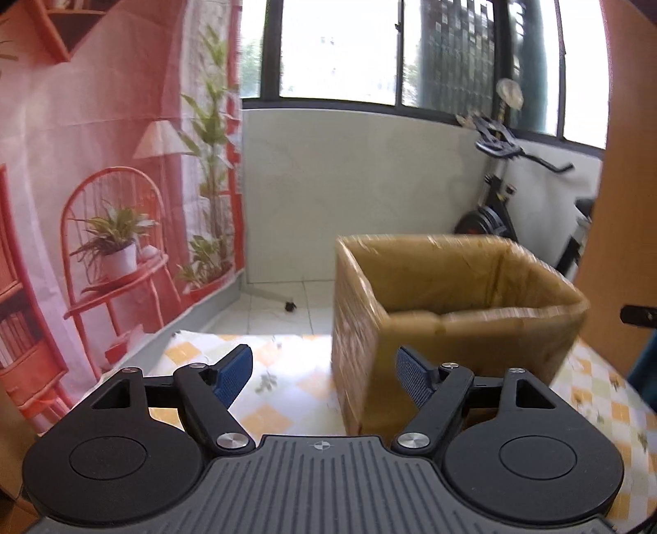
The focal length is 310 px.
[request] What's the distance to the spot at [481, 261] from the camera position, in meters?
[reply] 0.398
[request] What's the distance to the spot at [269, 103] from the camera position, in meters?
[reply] 1.535
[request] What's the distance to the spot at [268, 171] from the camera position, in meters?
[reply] 1.565
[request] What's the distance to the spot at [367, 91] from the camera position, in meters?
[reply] 1.658
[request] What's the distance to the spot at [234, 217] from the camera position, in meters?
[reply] 1.271
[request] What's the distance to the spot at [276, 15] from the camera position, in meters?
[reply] 1.404
